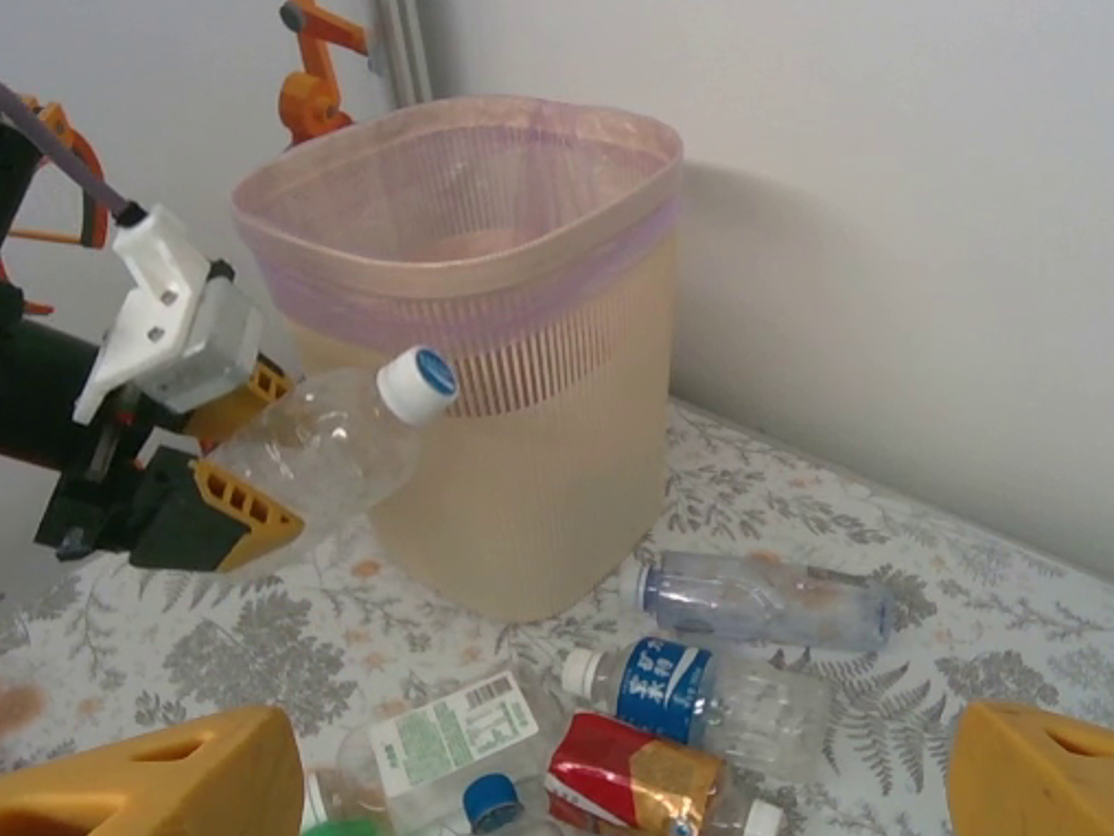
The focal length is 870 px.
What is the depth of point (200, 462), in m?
0.357
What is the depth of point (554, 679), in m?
0.590
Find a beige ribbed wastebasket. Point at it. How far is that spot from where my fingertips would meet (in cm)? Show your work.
Where the fingertips would meet: pixel (624, 748), depth ≈ 9.4 cm
Beige ribbed wastebasket: pixel (552, 458), depth ≈ 54.0 cm
Forward = object depth - fingertip depth = 54.0 - 9.4 = 44.6 cm
Right of the fingertips ≈ -4.2 cm
Down from the fingertips ≈ -1.9 cm
Distance = √(forward² + right² + down²) = √(44.6² + (-4.2)² + (-1.9)²) = 44.8 cm
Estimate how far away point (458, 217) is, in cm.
69.2
